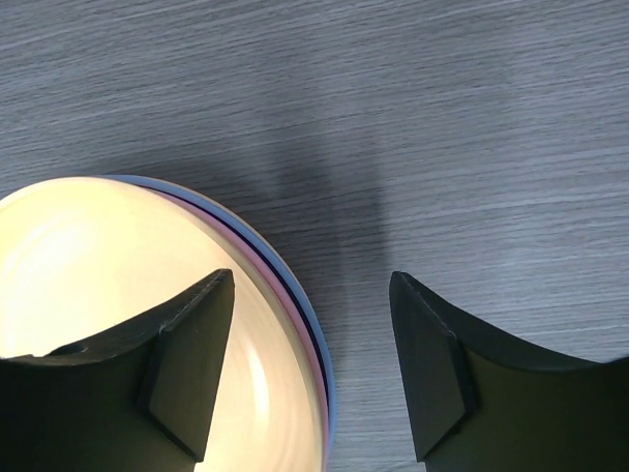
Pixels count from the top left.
[request] I need to know: is the spot at pixel (x=479, y=118) over 7.8 cm from the camera? Return a boolean.
[reply] true
[request] Can you tell how far the spot at pixel (x=189, y=11) is from the camera, in cm?
[reply] 19.6 cm
[request] How far into the scene is the spot at pixel (x=375, y=65), counting from the camera, in cm?
[reply] 18.7 cm
